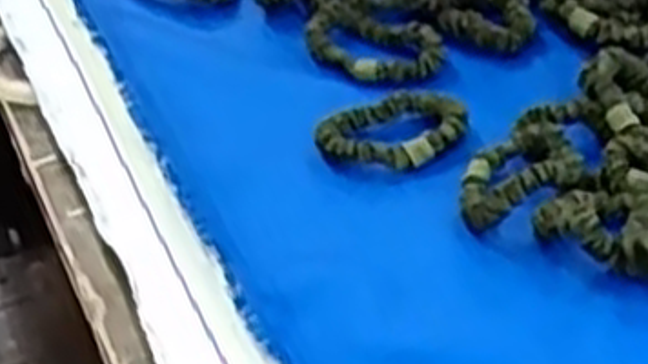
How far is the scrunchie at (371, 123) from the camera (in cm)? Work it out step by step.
Opposite edges: (314, 129), (467, 129)
Physical span ≈ 8.0 cm
Span in pixels = 467 − 314 = 153 px
Focal length ≈ 1300 px
Distance = focal length × physical span / span in pixels = 1300 × 8.0 / 153 = 68.0 cm
